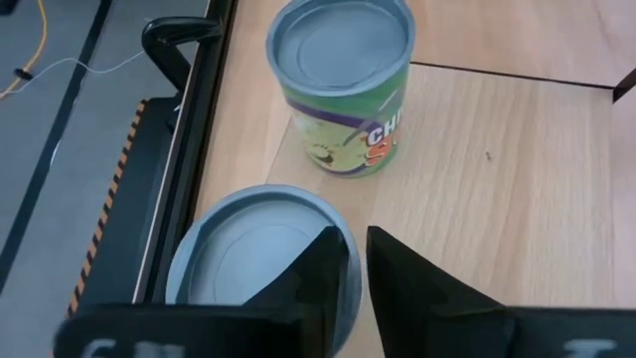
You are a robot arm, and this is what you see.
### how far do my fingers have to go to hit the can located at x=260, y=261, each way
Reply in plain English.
The gripper-frame move from the fingertips to the can located at x=260, y=261 is 30 mm left, 7 mm down and 4 mm back.

